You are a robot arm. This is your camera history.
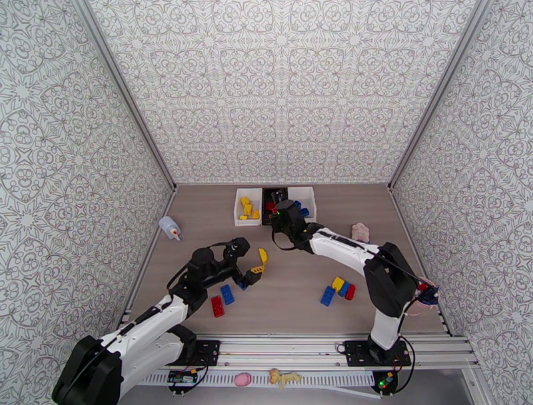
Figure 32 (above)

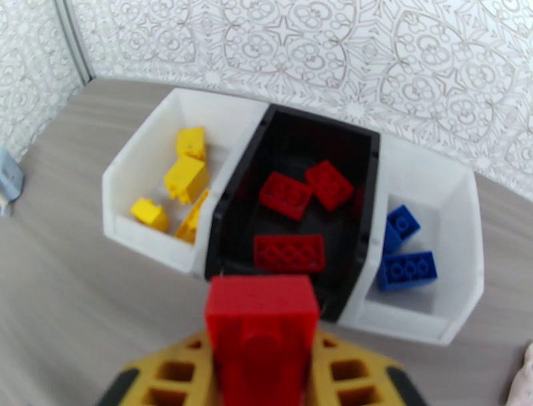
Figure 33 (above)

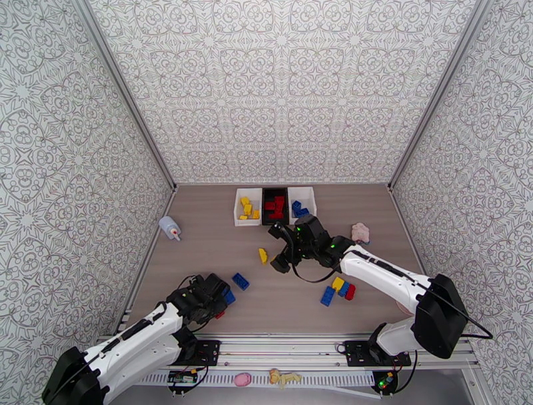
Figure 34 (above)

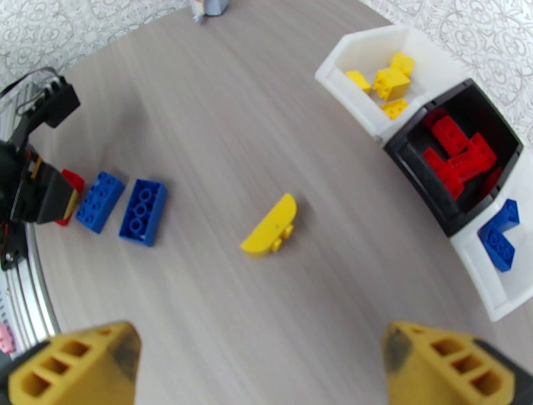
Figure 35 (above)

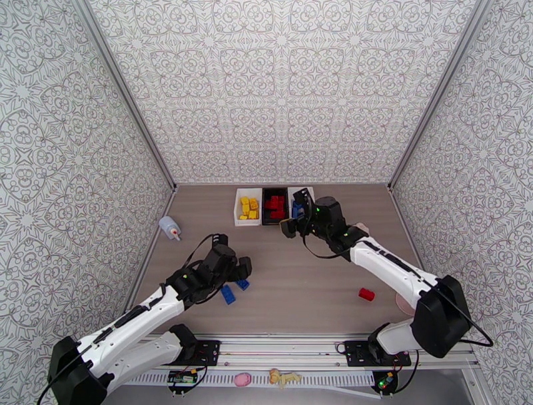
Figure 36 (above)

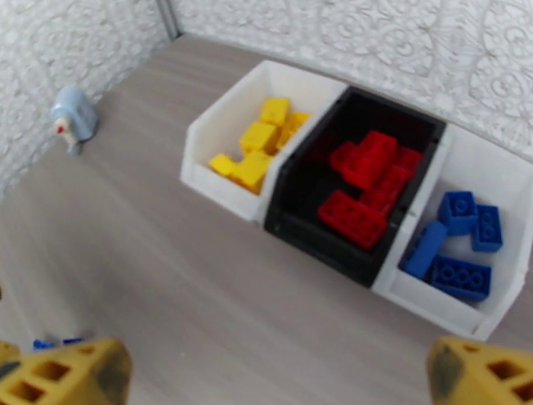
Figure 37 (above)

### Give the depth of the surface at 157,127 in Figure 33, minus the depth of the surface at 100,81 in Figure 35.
-0.070 m.

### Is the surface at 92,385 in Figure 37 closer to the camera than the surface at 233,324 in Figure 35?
Yes.

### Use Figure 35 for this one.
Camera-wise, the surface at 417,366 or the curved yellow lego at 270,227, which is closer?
The surface at 417,366.

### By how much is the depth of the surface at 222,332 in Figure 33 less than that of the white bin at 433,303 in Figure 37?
0.185 m.

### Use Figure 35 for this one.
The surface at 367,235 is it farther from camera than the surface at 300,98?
No.

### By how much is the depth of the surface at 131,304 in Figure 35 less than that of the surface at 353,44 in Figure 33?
0.067 m.

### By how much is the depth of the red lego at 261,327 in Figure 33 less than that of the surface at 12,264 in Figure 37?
0.332 m.

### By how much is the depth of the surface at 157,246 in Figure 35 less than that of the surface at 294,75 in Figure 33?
0.122 m.

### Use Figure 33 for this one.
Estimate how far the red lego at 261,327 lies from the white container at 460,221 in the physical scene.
0.265 m.

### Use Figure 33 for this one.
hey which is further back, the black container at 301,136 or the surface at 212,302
The black container at 301,136.

